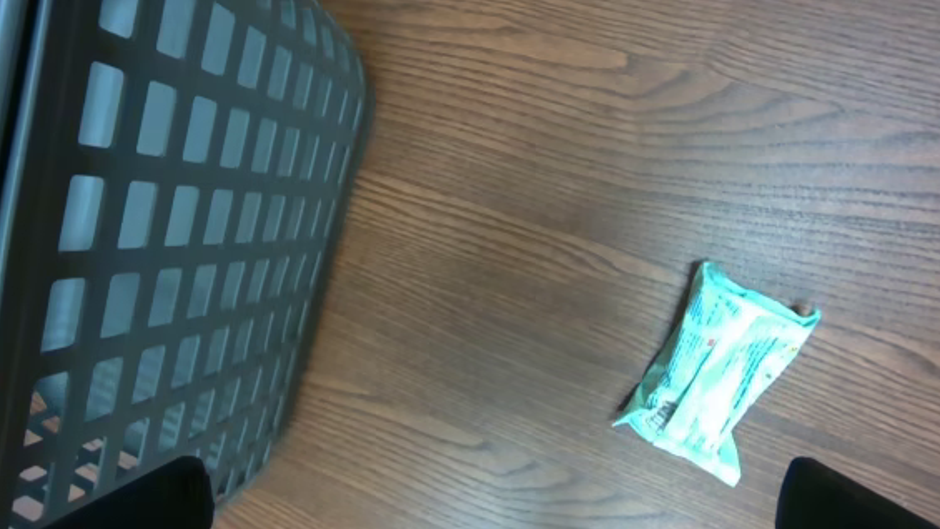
Operator: From the tips of the fingers, how far is it to the teal packet at column 736, row 343? Roughly is fine. Spell it out.
Robot: Twenty-nine centimetres
Operator: The grey plastic lattice basket at column 185, row 112 is the target. How far do I shift sideways and vertically to align? Roughly is fine. Spell it out.
Robot: Left: eleven centimetres, up: five centimetres
Operator: Depth reading at the grey plastic lattice basket at column 185, row 112? Roughly is fine. Spell it out.
Robot: Twenty-one centimetres
